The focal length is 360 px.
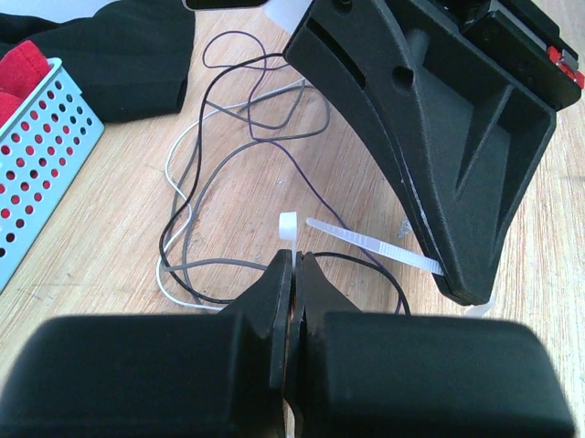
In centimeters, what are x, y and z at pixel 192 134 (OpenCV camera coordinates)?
(-10.3, -8.7, 36.4)

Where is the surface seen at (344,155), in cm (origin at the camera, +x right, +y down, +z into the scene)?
(4.1, -5.2, 29.0)

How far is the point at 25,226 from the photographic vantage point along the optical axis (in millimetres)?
321

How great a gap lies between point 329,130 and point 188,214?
0.140m

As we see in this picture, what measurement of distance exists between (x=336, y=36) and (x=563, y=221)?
18.0 cm

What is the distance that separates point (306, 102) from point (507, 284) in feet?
0.765

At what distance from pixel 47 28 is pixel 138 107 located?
0.281 metres

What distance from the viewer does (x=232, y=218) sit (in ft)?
0.932

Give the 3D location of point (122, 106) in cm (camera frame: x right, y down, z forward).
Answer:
(-19.2, -12.8, 39.9)

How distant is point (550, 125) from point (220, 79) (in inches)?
13.89

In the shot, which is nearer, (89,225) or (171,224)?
(171,224)

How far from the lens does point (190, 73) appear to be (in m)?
0.436

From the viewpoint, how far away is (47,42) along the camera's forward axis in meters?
0.451

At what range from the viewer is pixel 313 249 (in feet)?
0.811

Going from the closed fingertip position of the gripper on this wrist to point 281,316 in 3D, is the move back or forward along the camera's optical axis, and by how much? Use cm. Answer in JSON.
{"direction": "back", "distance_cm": 7.0}

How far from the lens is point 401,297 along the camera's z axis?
0.209 m

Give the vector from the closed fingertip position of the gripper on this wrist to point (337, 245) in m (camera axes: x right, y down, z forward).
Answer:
(0.036, 0.000, 0.093)

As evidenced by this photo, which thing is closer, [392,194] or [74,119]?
[392,194]

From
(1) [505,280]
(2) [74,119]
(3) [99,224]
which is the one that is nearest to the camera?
(1) [505,280]

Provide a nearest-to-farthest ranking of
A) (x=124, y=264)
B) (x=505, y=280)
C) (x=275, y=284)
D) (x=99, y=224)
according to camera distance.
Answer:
(x=275, y=284) → (x=505, y=280) → (x=124, y=264) → (x=99, y=224)

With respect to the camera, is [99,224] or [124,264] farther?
[99,224]

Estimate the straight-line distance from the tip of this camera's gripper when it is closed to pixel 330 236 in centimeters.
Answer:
10.4

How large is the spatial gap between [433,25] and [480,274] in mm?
86

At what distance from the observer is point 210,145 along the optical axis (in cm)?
34.5

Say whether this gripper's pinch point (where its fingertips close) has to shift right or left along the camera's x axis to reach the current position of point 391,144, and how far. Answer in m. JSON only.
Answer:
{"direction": "right", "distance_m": 0.043}

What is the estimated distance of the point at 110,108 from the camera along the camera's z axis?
400 millimetres

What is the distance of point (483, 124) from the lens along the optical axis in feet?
0.424
